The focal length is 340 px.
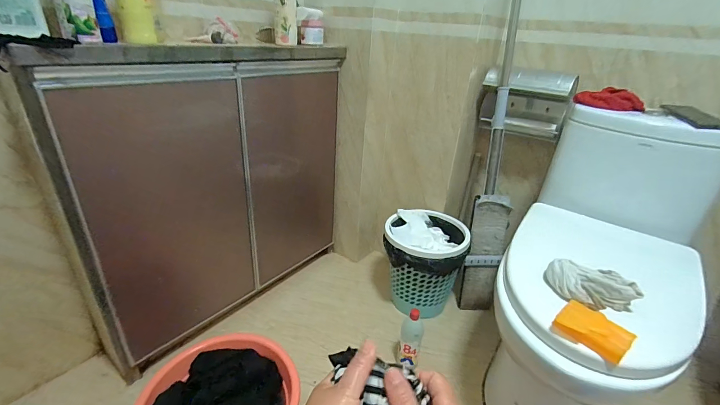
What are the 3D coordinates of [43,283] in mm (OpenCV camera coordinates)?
(-788, 202, 842)

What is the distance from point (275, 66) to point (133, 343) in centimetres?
80.5

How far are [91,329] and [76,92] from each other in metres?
0.67

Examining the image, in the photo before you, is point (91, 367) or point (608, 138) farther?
point (91, 367)

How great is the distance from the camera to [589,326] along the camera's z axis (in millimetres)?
553

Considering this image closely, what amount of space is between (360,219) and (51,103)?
0.93 metres

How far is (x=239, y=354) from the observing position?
86.2cm

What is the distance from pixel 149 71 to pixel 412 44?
71.3 centimetres

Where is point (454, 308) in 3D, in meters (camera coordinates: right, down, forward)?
(0.323, 0.361, 1.152)

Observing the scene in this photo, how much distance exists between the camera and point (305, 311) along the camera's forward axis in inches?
44.44

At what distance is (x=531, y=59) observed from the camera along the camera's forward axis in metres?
1.05

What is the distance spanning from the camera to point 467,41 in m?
0.94

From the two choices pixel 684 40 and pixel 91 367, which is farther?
pixel 91 367

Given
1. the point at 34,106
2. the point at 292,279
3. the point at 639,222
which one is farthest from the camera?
the point at 292,279

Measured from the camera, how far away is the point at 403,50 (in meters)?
1.06

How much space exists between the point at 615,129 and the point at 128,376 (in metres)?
1.41

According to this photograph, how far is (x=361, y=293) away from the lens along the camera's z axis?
4.034 feet

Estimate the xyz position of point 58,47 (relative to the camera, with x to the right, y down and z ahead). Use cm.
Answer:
(-49.6, -25.5, 55.7)

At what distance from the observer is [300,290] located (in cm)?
122.3

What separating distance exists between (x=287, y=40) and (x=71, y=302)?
89.5cm

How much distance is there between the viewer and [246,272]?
3.443ft

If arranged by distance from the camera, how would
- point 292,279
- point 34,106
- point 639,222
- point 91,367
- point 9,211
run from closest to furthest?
point 34,106, point 9,211, point 639,222, point 91,367, point 292,279

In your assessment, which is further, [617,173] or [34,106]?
[617,173]
